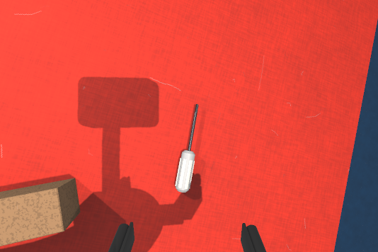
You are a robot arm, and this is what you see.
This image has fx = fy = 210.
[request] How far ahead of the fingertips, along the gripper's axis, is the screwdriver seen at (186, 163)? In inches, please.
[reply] 4.3 inches
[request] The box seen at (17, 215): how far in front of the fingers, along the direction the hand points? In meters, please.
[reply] 0.034 meters
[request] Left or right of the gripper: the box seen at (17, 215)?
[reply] left
